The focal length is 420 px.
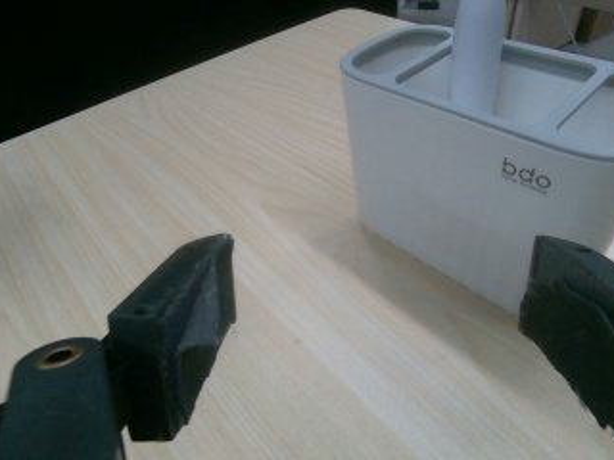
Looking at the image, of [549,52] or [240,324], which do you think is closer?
[549,52]

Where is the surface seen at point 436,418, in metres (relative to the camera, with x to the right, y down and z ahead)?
(0.061, 0.089, 0.190)

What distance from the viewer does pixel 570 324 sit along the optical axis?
0.08 meters

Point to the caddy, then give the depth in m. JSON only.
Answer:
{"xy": [513, 161], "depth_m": 0.160}

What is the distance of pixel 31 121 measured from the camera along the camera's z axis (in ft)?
1.59

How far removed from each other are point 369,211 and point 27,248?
9.90 inches

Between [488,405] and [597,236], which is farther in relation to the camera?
[488,405]

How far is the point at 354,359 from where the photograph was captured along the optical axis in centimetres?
21.9

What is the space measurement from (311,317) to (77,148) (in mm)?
310

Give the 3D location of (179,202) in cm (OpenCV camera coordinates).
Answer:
(-9.8, -2.2, 33.4)

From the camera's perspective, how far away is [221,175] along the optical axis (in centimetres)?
35.3

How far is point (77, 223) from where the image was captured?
33.4cm

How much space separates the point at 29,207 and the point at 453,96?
0.34 metres

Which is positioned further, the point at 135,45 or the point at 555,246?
the point at 135,45

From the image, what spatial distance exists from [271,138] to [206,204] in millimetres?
95

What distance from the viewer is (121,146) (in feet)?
1.34

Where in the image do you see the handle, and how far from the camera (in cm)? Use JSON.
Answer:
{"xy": [480, 46], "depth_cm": 19.0}

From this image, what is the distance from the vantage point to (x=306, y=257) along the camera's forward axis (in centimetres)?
27.4

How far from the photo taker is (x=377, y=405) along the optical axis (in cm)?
20.0
